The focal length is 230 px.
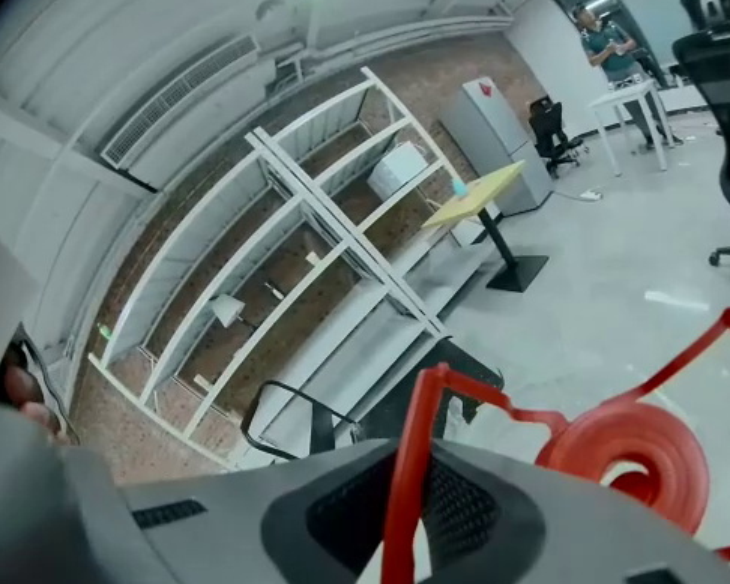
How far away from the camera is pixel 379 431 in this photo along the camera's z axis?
114.8 centimetres

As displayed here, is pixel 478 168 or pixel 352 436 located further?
pixel 478 168

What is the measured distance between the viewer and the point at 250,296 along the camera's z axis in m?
2.046

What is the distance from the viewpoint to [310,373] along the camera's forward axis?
155.1cm

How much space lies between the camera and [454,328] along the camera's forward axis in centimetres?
165.2

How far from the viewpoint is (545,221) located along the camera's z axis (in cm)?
174.6

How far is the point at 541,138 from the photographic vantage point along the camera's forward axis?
2061 millimetres

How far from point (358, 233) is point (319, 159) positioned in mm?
1094

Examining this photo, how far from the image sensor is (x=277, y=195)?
203.6cm

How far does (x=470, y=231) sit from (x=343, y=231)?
5.425 feet

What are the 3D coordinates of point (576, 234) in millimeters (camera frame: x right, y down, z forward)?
(1576, -512, 1292)

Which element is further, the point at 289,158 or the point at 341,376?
the point at 341,376

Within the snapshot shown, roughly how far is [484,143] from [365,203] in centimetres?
140.5

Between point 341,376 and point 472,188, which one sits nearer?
point 472,188

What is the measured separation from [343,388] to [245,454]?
105.4 centimetres

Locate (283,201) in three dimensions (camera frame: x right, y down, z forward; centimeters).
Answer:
(-75.2, -82.1, 205.2)

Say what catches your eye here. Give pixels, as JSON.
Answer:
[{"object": "thin red handle", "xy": [406, 506]}]

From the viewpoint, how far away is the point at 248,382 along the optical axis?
82.04 inches
